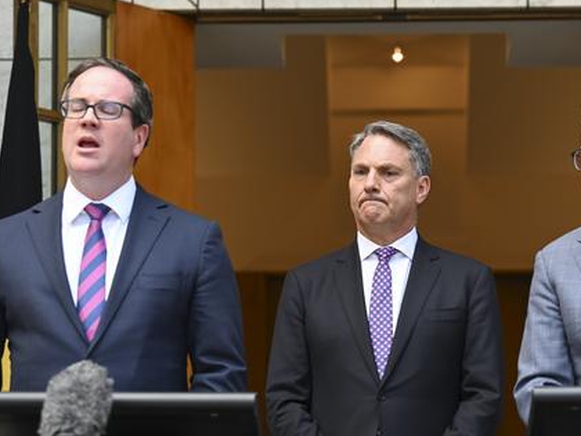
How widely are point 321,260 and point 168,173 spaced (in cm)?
351

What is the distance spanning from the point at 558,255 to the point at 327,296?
3.31 feet

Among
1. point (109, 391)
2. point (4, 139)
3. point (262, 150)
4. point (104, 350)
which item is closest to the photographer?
point (109, 391)

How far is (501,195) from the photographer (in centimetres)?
1970

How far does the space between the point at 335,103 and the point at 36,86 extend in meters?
9.07

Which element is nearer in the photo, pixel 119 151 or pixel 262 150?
pixel 119 151

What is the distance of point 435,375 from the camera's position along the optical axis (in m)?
6.77

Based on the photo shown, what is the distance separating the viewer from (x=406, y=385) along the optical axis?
673 cm

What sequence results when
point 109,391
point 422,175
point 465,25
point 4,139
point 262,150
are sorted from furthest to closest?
1. point 262,150
2. point 465,25
3. point 4,139
4. point 422,175
5. point 109,391

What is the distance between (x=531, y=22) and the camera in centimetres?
1138

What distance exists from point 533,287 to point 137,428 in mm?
1897

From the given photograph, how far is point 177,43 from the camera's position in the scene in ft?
35.7

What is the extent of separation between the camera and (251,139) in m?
19.0

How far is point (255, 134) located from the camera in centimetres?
1891

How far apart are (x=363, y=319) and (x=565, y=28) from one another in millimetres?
5088

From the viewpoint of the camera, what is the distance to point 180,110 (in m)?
10.9

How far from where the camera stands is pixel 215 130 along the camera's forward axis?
1888 centimetres

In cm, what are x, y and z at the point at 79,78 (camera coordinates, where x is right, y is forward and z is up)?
(-49, 586, 33)

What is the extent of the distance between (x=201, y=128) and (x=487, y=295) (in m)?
12.1

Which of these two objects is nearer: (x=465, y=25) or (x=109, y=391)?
(x=109, y=391)

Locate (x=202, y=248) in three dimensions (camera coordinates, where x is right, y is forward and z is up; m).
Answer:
(-0.20, 5.82, -0.07)

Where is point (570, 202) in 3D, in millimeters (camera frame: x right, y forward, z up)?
(2206, 19610, 120)
